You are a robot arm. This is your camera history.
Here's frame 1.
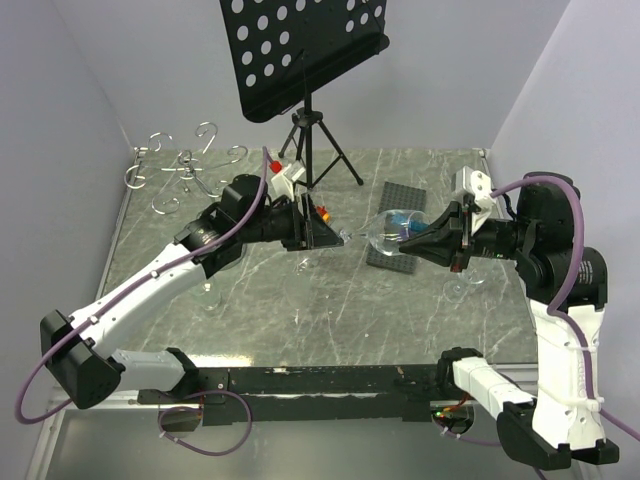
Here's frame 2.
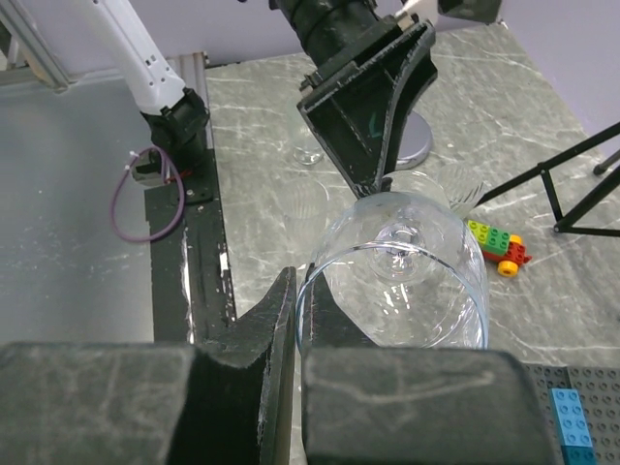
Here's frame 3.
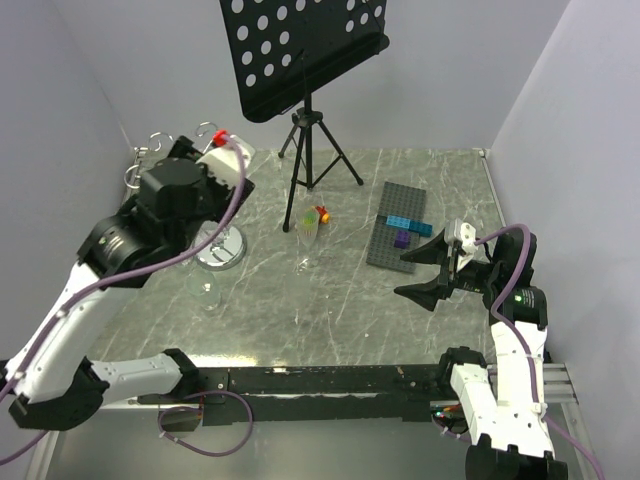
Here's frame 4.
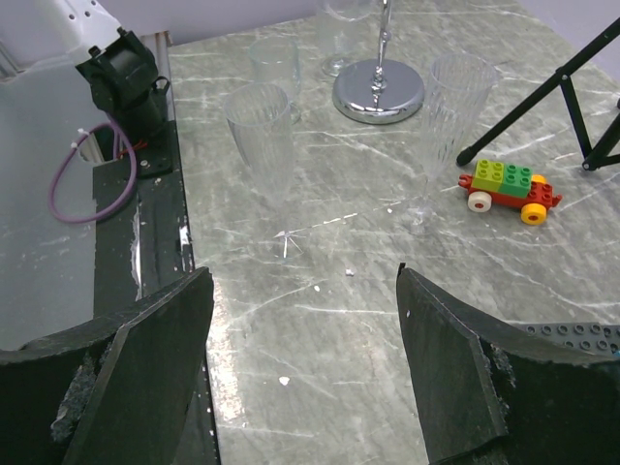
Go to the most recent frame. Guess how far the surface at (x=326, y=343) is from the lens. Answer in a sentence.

Its depth is about 402 millimetres.

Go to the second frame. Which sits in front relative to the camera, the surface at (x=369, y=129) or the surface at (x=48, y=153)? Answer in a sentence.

The surface at (x=369, y=129) is closest.

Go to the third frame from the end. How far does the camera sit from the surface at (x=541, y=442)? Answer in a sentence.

That's 29 millimetres.

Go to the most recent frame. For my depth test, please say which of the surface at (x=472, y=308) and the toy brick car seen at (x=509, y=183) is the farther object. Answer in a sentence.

The toy brick car seen at (x=509, y=183) is more distant.

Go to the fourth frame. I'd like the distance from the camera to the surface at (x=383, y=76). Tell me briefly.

About 608 millimetres from the camera.

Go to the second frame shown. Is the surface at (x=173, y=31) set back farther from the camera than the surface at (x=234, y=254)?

yes

